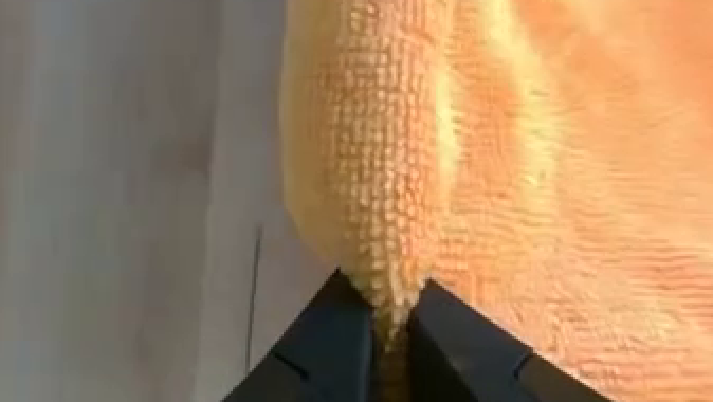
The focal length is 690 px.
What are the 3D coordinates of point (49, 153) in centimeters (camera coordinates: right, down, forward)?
(-6.8, -1.1, 15.0)

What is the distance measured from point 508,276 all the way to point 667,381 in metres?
0.037

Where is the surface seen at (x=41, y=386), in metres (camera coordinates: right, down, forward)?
(-0.067, 0.039, 0.144)

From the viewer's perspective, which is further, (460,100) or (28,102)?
(28,102)

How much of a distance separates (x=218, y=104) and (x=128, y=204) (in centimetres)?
3.0

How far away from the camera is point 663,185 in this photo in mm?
142

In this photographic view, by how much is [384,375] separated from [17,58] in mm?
116

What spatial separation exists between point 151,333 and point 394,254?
0.076 m

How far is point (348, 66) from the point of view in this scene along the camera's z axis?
10.0 cm

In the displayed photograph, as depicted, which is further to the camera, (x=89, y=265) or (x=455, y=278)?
(x=89, y=265)

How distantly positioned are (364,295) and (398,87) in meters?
0.030

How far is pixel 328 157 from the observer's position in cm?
9.9

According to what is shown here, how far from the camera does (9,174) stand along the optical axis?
149 millimetres

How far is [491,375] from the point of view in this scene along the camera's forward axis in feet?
0.237

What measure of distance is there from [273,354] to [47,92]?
0.350ft

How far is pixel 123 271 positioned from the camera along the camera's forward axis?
14.9cm

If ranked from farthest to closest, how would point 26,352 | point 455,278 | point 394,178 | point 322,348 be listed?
1. point 26,352
2. point 455,278
3. point 394,178
4. point 322,348

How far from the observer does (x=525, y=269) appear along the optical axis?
13.1cm

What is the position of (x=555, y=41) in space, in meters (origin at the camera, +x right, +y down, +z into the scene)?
(0.041, -0.033, 0.141)

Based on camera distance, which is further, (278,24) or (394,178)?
(278,24)

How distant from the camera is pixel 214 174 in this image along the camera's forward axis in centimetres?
15.3

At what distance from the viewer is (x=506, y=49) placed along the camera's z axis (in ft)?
0.440

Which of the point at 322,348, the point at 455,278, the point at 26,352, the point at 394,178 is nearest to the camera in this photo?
the point at 322,348
